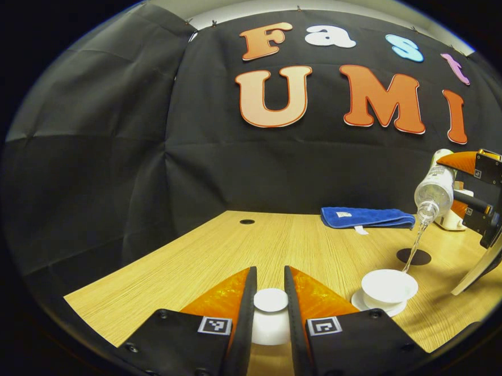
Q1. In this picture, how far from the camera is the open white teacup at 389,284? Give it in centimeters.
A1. Its depth is about 16.1 centimeters.

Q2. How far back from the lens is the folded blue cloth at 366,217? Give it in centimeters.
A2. Maybe 56.6 centimeters.

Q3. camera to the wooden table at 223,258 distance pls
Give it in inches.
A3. 15.2 inches.

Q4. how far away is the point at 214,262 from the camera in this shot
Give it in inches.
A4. The camera is 14.3 inches from the point at 214,262.

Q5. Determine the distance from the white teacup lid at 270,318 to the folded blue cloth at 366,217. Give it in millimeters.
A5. Roughly 639 millimeters.

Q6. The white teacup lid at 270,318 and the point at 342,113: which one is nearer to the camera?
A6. Pretty sure it's the white teacup lid at 270,318.

